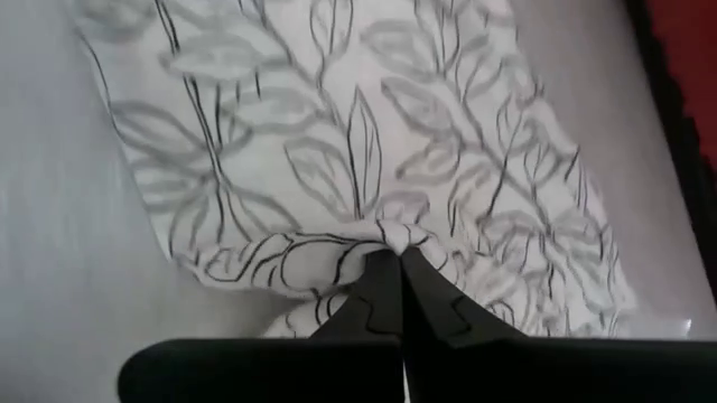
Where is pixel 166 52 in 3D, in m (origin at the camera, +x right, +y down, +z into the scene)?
(-0.084, -0.066, 0.156)

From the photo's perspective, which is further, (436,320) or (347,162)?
(347,162)

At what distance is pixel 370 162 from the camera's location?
0.628ft

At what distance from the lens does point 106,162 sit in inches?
5.96

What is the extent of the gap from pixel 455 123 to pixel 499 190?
50mm

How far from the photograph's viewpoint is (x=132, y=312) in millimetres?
150

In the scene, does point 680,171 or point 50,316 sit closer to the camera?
point 50,316

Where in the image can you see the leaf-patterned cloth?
[385,237]

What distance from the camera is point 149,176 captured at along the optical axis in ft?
0.514

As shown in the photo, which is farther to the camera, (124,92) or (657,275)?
(657,275)

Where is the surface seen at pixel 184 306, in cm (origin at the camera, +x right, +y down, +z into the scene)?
(-7.6, 4.5, 15.6)

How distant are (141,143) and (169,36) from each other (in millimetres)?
48

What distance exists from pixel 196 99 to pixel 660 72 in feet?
1.097

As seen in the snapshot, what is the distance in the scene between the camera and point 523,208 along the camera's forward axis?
23.0 cm

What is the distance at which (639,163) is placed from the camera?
276mm

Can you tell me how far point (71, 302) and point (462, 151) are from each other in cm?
20.4

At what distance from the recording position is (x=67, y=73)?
0.149 metres

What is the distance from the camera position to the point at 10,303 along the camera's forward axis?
137mm
